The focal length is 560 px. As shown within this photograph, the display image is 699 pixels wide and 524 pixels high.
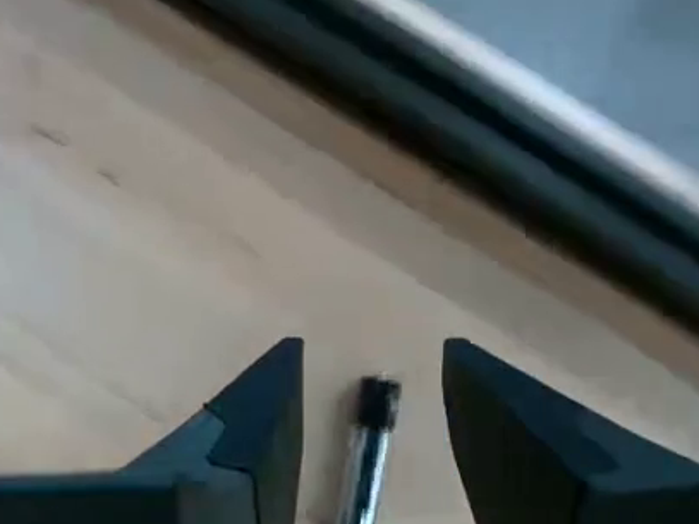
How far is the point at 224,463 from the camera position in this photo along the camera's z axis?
61 mm

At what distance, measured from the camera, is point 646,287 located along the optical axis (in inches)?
5.91

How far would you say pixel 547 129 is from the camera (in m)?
0.139

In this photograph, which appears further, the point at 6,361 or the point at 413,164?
the point at 413,164

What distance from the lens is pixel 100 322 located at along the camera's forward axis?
5.21 inches

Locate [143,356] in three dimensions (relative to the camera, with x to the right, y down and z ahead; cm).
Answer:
(-4.9, 2.3, 13.2)

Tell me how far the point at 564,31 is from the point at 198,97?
0.103 metres

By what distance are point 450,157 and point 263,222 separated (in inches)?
2.03

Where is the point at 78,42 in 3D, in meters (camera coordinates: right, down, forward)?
(-0.071, -0.058, 0.145)

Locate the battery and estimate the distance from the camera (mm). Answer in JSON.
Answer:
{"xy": [364, 449], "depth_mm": 131}

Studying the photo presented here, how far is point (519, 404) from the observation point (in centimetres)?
7.6

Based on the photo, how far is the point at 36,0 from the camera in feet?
0.478

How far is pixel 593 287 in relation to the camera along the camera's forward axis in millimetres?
150

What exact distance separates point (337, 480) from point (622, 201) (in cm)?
9.8

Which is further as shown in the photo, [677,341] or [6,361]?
[677,341]

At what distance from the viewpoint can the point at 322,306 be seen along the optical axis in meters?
0.140

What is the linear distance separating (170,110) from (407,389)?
94mm
